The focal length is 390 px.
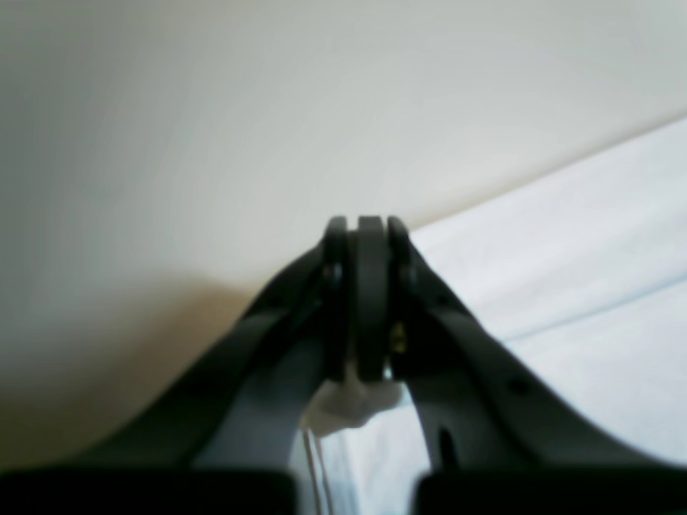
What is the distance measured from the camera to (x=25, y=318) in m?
0.223

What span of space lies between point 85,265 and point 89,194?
0.041 meters

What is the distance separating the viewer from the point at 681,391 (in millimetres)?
177

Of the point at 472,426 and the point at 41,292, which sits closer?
the point at 472,426

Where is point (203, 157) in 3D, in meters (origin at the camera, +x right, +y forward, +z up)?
(-0.079, 0.226, 0.057)

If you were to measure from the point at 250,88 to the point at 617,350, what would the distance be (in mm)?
242

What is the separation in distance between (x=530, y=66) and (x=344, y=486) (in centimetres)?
24.1

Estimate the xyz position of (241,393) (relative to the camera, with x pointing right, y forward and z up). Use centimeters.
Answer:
(-1.6, 6.3, -2.2)

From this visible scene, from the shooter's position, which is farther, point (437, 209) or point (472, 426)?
point (437, 209)

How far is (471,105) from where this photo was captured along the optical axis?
21.1 centimetres

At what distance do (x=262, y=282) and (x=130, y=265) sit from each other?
0.250 feet

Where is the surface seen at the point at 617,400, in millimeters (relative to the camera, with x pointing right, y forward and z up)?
(133, 179, -69)

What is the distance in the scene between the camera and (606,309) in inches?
7.38

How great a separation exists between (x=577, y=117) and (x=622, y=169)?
36mm

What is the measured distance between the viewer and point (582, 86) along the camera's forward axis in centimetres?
20.6

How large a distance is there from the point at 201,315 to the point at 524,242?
0.174m

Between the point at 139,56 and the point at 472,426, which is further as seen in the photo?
the point at 139,56

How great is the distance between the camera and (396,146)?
213 mm

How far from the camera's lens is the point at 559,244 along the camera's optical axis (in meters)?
0.194

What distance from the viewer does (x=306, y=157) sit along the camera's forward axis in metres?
0.218

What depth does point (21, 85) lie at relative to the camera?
25.0cm
